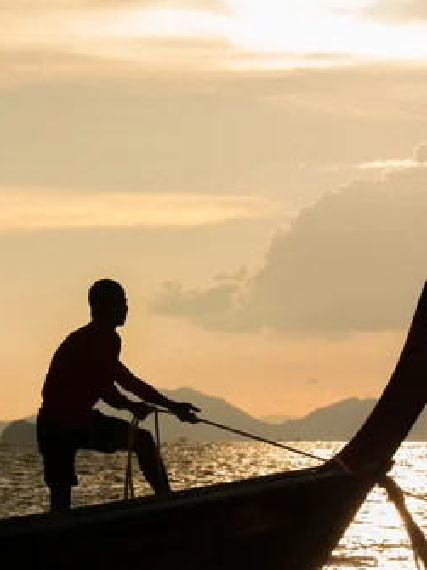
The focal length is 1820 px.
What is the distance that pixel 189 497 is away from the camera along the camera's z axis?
15.1m

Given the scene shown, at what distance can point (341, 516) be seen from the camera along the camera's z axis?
52.2ft

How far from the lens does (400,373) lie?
15676mm

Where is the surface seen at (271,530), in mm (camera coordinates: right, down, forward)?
(497, 2105, 15602)

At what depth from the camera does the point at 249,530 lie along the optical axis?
15.5 meters

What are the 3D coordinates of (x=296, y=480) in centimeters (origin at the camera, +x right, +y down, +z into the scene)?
(71, 166, 1540)

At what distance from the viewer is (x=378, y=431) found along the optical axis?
15.8 meters

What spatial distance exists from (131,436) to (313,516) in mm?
1733

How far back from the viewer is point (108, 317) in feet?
51.1

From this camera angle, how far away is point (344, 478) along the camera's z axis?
15692 millimetres

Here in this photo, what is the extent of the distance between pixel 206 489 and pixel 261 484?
18.3 inches

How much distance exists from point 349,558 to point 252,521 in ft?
103

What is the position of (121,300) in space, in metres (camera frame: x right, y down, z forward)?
(-0.79, 0.13, 15.66)

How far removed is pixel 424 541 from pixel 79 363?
142 inches

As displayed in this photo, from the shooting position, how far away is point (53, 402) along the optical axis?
15.7 meters

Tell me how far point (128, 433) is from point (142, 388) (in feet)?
1.42

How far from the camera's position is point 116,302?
51.2ft
